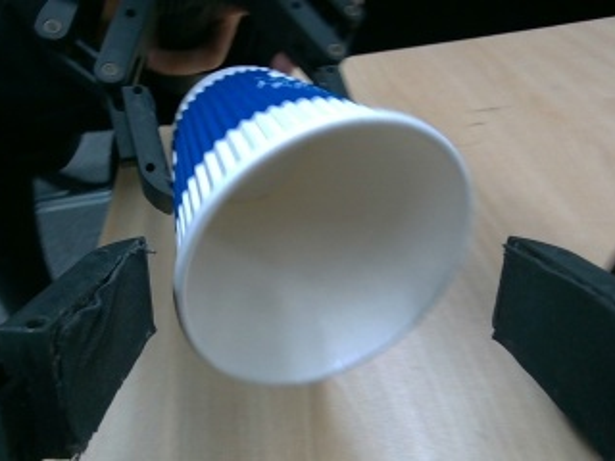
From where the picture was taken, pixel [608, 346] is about 6.7 cm away.
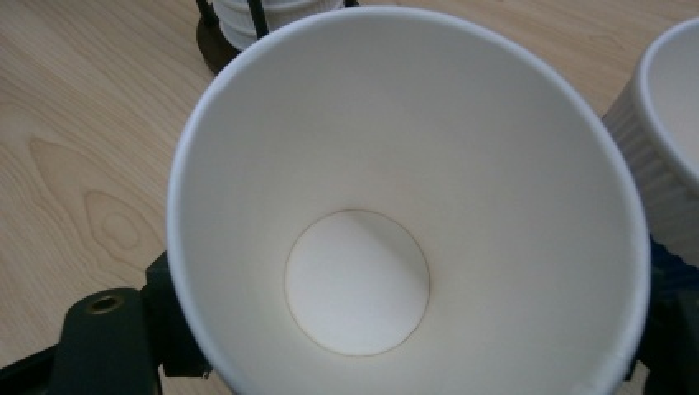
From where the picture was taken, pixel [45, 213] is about 17.6 cm away.
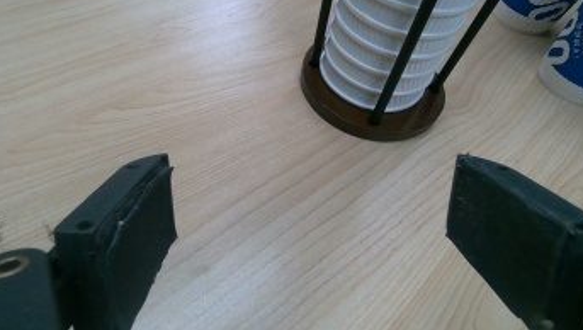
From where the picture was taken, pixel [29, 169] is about 20.0 cm away.
